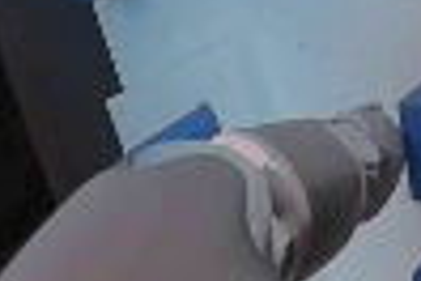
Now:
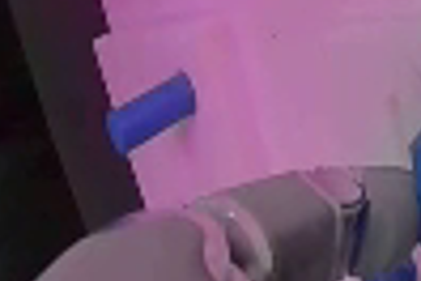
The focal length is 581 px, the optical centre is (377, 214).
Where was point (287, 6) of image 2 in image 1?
[312, 6]
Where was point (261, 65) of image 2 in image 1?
[287, 80]
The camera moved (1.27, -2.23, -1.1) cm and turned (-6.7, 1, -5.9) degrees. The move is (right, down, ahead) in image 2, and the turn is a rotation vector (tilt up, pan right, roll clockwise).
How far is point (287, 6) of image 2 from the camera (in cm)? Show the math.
In image 1: (312, 6)
Lens distortion: too large to triangulate
Depth by eye ≈ 19.0 cm
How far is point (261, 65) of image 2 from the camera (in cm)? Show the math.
In image 1: (287, 80)
Lens distortion: too large to triangulate
Depth by eye ≈ 21.6 cm
